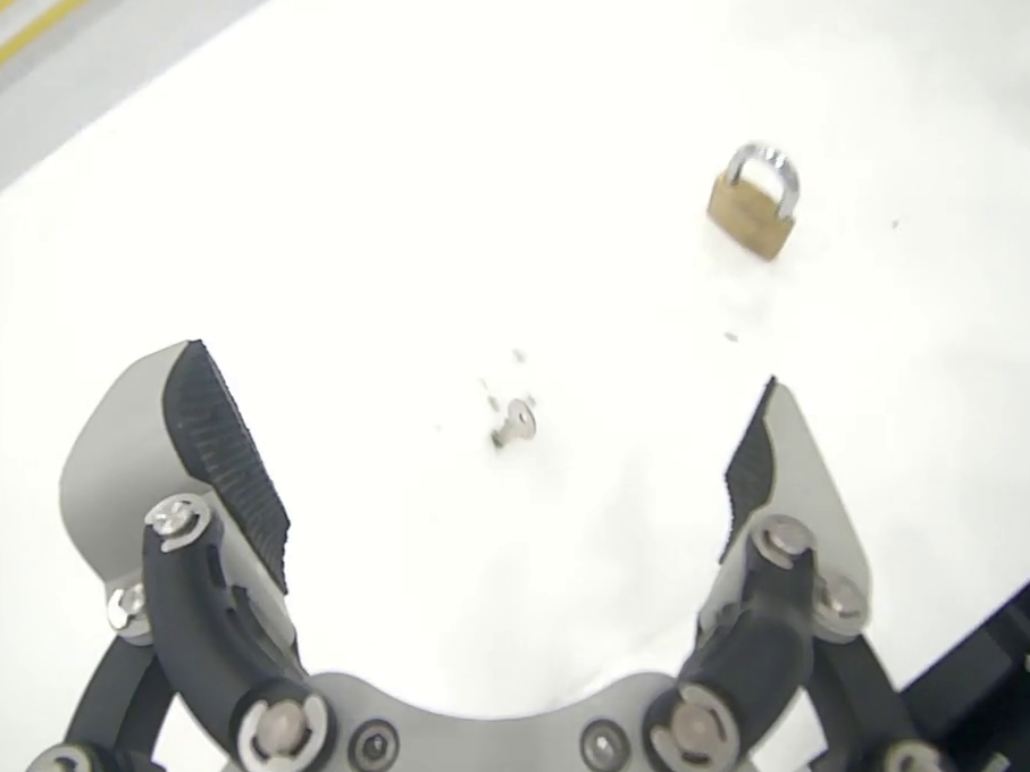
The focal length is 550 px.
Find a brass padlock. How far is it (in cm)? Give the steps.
Position in the image: (742, 208)
Edge pixels: (734, 238), (784, 155)
Size in the image = √((784 - 734)² + (238 - 155)²) = 97 px
Physical size ≈ 4.9 cm
Depth = focal length · physical size / size in the image = 550 · 4.9 / 97 = 27.8 cm
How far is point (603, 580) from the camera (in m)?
0.250
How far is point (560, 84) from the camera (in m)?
0.348
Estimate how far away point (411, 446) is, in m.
0.287
